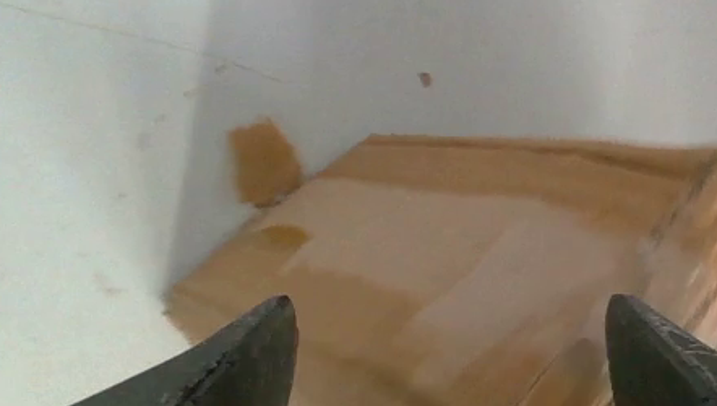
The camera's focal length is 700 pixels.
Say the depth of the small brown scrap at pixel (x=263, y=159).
329 mm
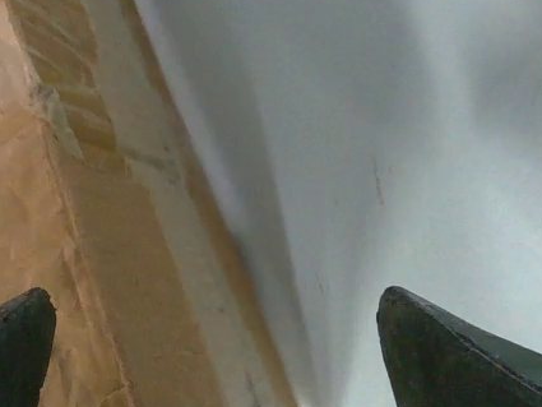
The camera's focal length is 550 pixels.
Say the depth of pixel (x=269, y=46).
253 mm
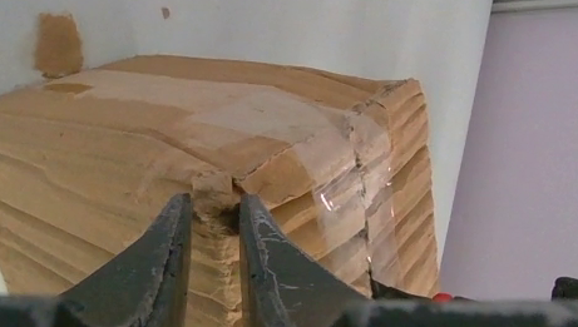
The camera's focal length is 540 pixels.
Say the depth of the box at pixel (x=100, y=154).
183 mm
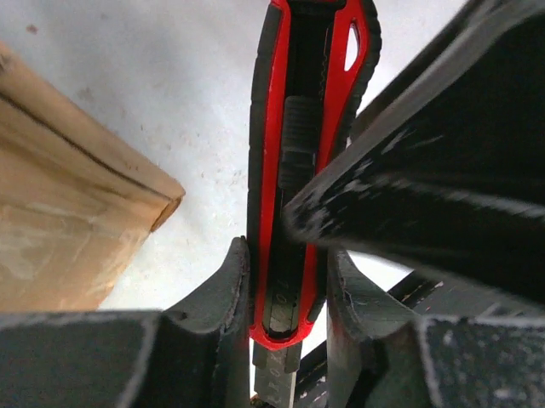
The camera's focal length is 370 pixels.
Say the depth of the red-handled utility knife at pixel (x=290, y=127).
123 mm
